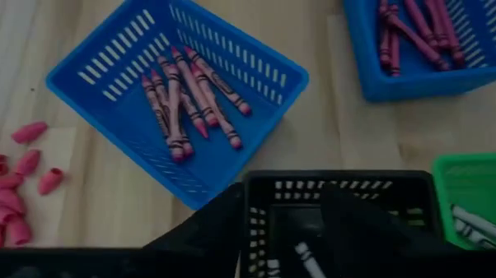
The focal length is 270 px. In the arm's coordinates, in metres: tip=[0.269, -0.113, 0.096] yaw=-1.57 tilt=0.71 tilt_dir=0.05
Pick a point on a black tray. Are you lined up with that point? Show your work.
Black tray: at (294, 220)
Spot straight below the gripper: (282, 221)
Gap right in the image ≈ 0.010 m
Gap up in the image ≈ 0.000 m
Image right, in the arm's axes = (cos(yaw), sin(yaw)) = (cos(-1.57), sin(-1.57)) = (0.001, -1.000)
Image up, in the arm's axes = (-sin(yaw), cos(yaw)) = (1.000, 0.001)
Move = gap right × image right + gap up × image up = 0.010 × (0.001, -1.000) + 0.000 × (1.000, 0.001) = (0.000, -0.010) m
New position = tip + move = (0.269, -0.113) + (0.000, -0.010) = (0.269, -0.123) m
Distance to move = √(0.000² + (-0.010)²) = 0.010 m
Lined up (within 0.02 m)? 0.010 < 0.02, so yes
